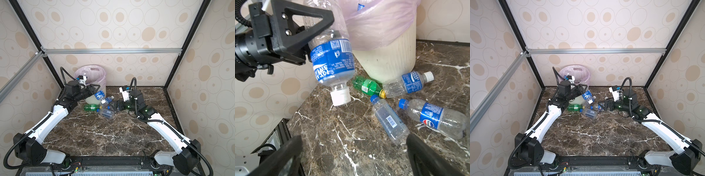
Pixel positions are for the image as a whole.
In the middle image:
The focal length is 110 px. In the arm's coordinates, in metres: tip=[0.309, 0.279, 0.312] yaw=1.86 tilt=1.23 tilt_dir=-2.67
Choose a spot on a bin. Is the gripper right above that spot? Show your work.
Bin: pixel (388, 62)
Going straight down, the gripper lands at: (403, 166)
Error right in the image ≈ 0.046 m, after correcting for the viewing angle (in raw pixels, the point is left of the landing spot)
Error up in the image ≈ 0.245 m
Image right, in the arm's axes = (cos(yaw), sin(yaw)) = (cos(1.86), sin(1.86)) = (-0.285, 0.958)
Image up, in the arm's axes = (-sin(yaw), cos(yaw)) = (-0.958, -0.285)
Move = error right × image right + error up × image up = 0.046 × (-0.285, 0.958) + 0.245 × (-0.958, -0.285) = (-0.248, -0.026) m
Goal = tip + move = (0.309, 0.279) + (-0.248, -0.026) = (0.061, 0.253) m
Distance to move = √((-0.248)² + (-0.026)²) = 0.249 m
Lined up (within 0.02 m)? 0.249 ≥ 0.02, so no
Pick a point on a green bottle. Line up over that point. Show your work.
Green bottle: pixel (367, 86)
Going straight down, the gripper lands at: (403, 166)
Error right in the image ≈ -0.060 m
Error up in the image ≈ 0.238 m
Image right, in the arm's axes = (cos(yaw), sin(yaw)) = (cos(1.86), sin(1.86)) = (-0.285, 0.958)
Image up, in the arm's axes = (-sin(yaw), cos(yaw)) = (-0.958, -0.285)
Move = error right × image right + error up × image up = -0.060 × (-0.285, 0.958) + 0.238 × (-0.958, -0.285) = (-0.211, -0.125) m
Goal = tip + move = (0.309, 0.279) + (-0.211, -0.125) = (0.098, 0.154) m
Distance to move = √((-0.211)² + (-0.125)²) = 0.245 m
Lined up to begin with (within 0.02 m)? 0.245 ≥ 0.02, so no
